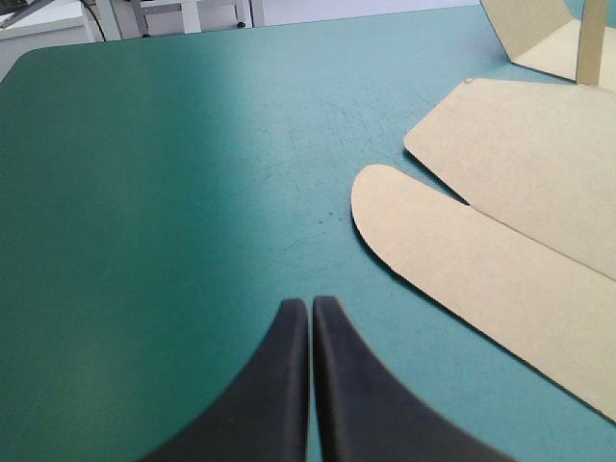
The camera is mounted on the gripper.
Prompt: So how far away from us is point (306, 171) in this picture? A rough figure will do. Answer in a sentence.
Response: Seen from the camera, point (306, 171) lies at a depth of 0.41 meters.

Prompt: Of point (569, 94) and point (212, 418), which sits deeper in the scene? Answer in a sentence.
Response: In terms of distance to the camera, between point (569, 94) and point (212, 418) the larger belongs to point (569, 94).

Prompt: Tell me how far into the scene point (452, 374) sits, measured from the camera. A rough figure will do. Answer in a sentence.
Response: Point (452, 374) sits 0.26 meters from the camera.

